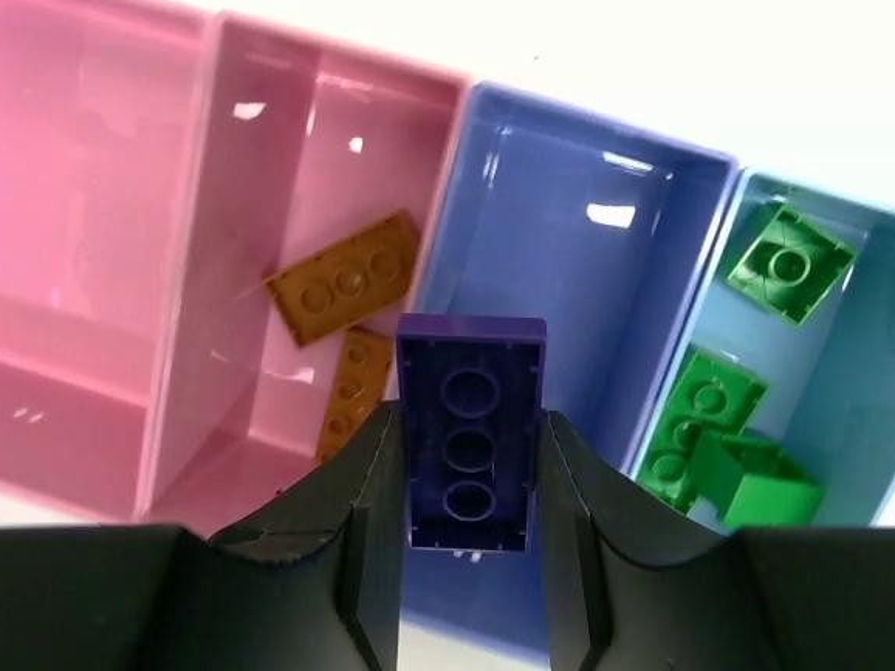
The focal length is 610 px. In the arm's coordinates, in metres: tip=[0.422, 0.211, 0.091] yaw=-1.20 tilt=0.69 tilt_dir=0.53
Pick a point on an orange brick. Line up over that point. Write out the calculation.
Orange brick: pixel (353, 278)
Going straight down, the gripper lands at: (472, 419)
Offset right in the picture ≈ -0.061 m
Offset up in the picture ≈ 0.026 m
Picture right, in the arm's axes = (cos(yaw), sin(yaw)) = (cos(-1.20), sin(-1.20)) = (0.362, -0.932)
Picture up, in the arm's axes = (-sin(yaw), cos(yaw)) = (0.932, 0.362)
Move = offset right × picture right + offset up × picture up = -0.061 × (0.362, -0.932) + 0.026 × (0.932, 0.362) = (0.002, 0.066) m
Goal = tip + move = (0.422, 0.211) + (0.002, 0.066) = (0.424, 0.277) m
Distance to move = √(0.002² + 0.066²) = 0.066 m
Lined up already (within 0.02 m)? 0.066 ≥ 0.02, so no
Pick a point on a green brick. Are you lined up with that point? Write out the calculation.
Green brick: pixel (790, 262)
Going straight down, the gripper lands at: (472, 419)
Offset right in the picture ≈ 0.102 m
Offset up in the picture ≈ 0.032 m
Picture right, in the arm's axes = (cos(yaw), sin(yaw)) = (cos(-1.20), sin(-1.20)) = (0.362, -0.932)
Picture up, in the arm's axes = (-sin(yaw), cos(yaw)) = (0.932, 0.362)
Move = offset right × picture right + offset up × picture up = 0.102 × (0.362, -0.932) + 0.032 × (0.932, 0.362) = (0.067, -0.083) m
Goal = tip + move = (0.422, 0.211) + (0.067, -0.083) = (0.489, 0.128) m
Distance to move = √(0.067² + (-0.083)²) = 0.107 m
Lined up (within 0.02 m)? 0.107 ≥ 0.02, so no
